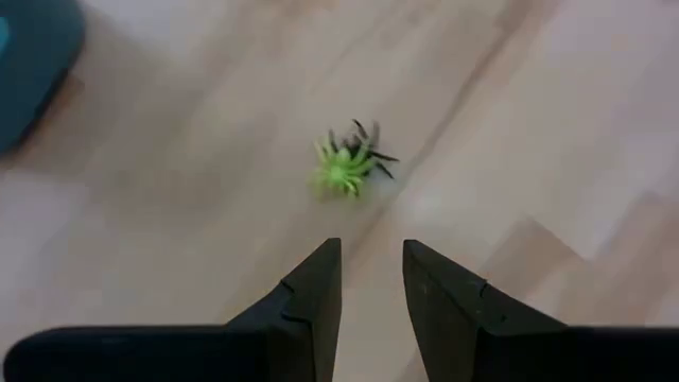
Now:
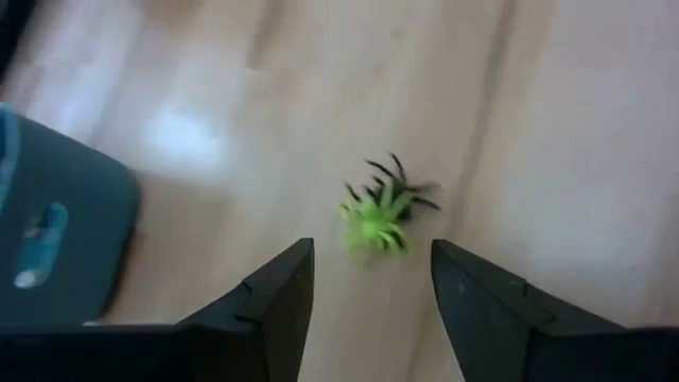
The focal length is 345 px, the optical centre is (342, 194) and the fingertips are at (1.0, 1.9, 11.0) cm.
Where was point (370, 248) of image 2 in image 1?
[332, 188]
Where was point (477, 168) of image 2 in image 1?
[433, 150]
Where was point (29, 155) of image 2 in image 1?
out of view
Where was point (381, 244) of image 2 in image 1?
[342, 188]
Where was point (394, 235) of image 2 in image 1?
[354, 185]
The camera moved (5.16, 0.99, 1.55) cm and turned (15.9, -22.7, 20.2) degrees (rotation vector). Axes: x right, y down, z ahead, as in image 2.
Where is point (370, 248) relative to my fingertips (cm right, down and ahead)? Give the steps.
Match in image 1: (332, 188)
Lens distortion: small
Corrected for the turn = (332, 188) rotated by (-15.9, 22.7, -20.2) degrees = (491, 266)
Shift in x = 491 − 370 = 121 px
Pixels from centre = 491 − 342 = 149 px
Depth = (focal length × move right − pixels from centre × move ahead) ÷ shift = (345 × 5.16 − 149 × 1.55) ÷ 121 = (1780.2 − 230.95) ÷ 121 = 1549.25 ÷ 121 = 12.8 cm
Right of the camera = (x − centre x) × depth ÷ focal length = (370 − 342) × 12.8 ÷ 345 = 1.0 cm
Down from the camera = (y − centre y) × depth ÷ focal length = (248 − 194) × 12.8 ÷ 345 = 2.0 cm
Offset = (right, down, depth) − fingertips = (1.0, 2.0, 12.8) − (1.0, 1.9, 11.0) = (0.0, 0.1, 1.8) cm
Would the fingertips close on that exact spot? no
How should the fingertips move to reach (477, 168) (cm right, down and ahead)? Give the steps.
Match in image 1: (433, 150)
Lens distortion: small
Corrected for the turn = (433, 150) rotated by (-15.9, 22.7, -20.2) degrees = (593, 184)
Shift in x = 593 − 477 = 116 px
Pixels from centre = 593 − 342 = 251 px
Depth = (focal length × move right − pixels from centre × move ahead) ÷ shift = (345 × 5.16 − 251 × 1.55) ÷ 116 = (1780.2 − 389.05) ÷ 116 = 1391.15 ÷ 116 = 12.0 cm
Right of the camera = (x − centre x) × depth ÷ focal length = (477 − 342) × 12.0 ÷ 345 = 4.7 cm
Down from the camera = (y − centre y) × depth ÷ focal length = (168 − 194) × 12.0 ÷ 345 = -0.9 cm
Offset = (right, down, depth) − fingertips = (4.7, -0.9, 12.0) − (1.0, 1.9, 11.0) = (3.7, -2.8, 1.0) cm
Would the fingertips close on that exact spot? no
